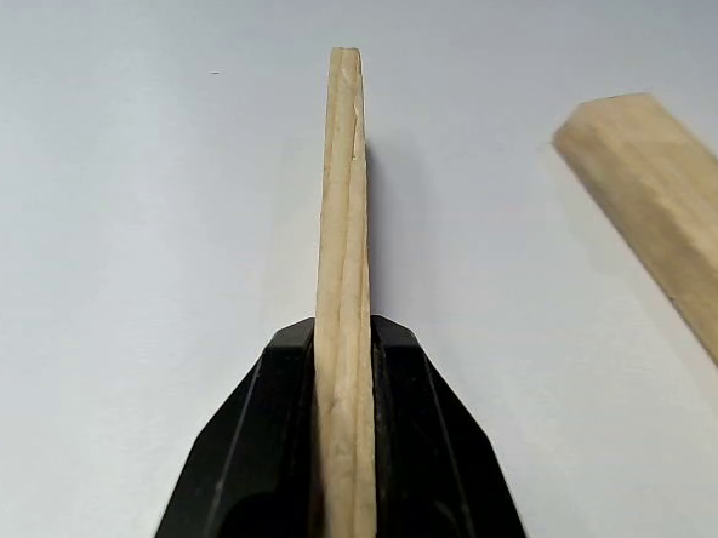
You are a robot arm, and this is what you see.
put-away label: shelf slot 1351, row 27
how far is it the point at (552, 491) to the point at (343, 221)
About 0.081m.
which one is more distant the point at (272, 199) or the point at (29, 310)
The point at (272, 199).
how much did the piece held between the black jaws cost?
can't tell from the photo
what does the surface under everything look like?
plain, smooth and whitish grey
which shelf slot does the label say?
slot 1351
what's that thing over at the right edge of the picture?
a piece of light wood
